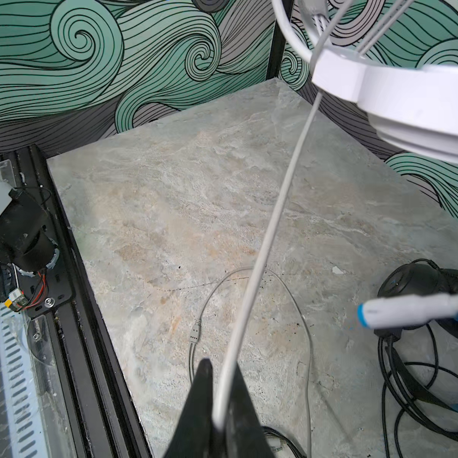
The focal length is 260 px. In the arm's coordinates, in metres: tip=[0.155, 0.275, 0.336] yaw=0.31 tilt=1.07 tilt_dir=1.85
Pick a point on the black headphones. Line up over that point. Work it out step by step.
Black headphones: at (411, 277)
Where the gripper would land: (203, 404)
Error right in the picture: about 0.308 m
Error up in the picture: about 0.144 m
Picture right, in the arm's axes = (cos(yaw), sin(yaw)) = (cos(0.31), sin(0.31)) = (0.952, 0.305)
Picture up, in the arm's axes = (-sin(yaw), cos(yaw)) = (-0.305, 0.952)
Move = error right * picture right + error up * picture up = 0.308 * (0.952, 0.305) + 0.144 * (-0.305, 0.952) = (0.249, 0.231) m
Goal = tip + move = (0.155, 0.275) + (0.249, 0.231) = (0.404, 0.506) m
Distance to move = sqrt(0.249^2 + 0.231^2) = 0.340 m
Already lined up (within 0.02 m)? 0.340 >= 0.02, so no
